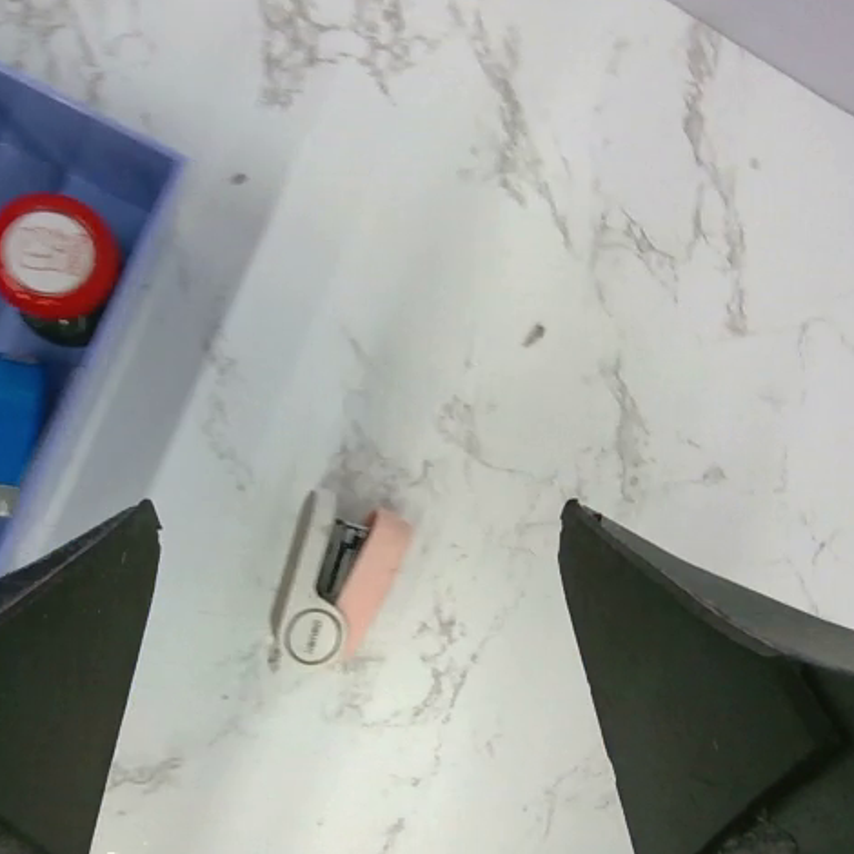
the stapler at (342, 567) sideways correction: 7 mm left
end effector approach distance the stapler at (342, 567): 54 mm
